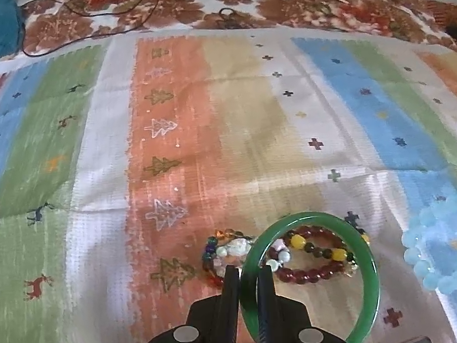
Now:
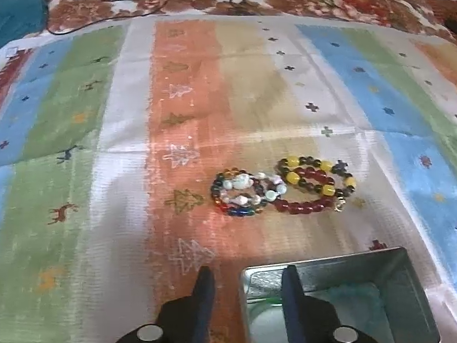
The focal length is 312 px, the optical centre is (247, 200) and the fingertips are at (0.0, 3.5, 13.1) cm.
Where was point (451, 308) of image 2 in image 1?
out of view
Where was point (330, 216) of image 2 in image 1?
[340, 283]
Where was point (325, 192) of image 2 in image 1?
[335, 258]
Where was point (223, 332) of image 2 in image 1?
out of view
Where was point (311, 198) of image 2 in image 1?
[319, 264]
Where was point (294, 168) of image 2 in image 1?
[299, 228]
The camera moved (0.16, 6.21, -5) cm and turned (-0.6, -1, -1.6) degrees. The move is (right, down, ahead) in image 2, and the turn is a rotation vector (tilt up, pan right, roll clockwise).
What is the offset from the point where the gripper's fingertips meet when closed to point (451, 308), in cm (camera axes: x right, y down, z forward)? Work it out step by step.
In image 1: out of view, so can't triangulate
Depth by eye: about 25.5 cm
Right of the camera: about 20.8 cm
Down from the camera: about 11.0 cm
Offset = (right, down, depth) - fingertips = (20.8, 11.0, 25.5) - (0.0, 3.5, 13.1) = (20.8, 7.5, 12.4) cm
Between the fingers? no
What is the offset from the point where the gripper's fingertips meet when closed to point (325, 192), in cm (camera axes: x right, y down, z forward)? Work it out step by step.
In image 1: (335, 258)
Lens distortion: small
Corrected for the turn = (335, 258) rotated by (0.6, 1, 1.6) degrees = (339, 257)
Disparity in y = 257 - 192 = 65 px
Pixels from centre = 257 - 200 = 57 px
Depth = (focal length * move down - pixels from centre * move ahead) / disparity = (312 * 6.21 - 57 * (-5)) / 65 = (1937.52 - (-285)) / 65 = 2222.52 / 65 = 34.2 cm
Right of the camera: about 8.7 cm
Down from the camera: about -0.9 cm
Offset = (right, down, depth) - fingertips = (8.7, -0.9, 34.2) - (0.0, 3.5, 13.1) = (8.7, -4.4, 21.1) cm
Between the fingers? no
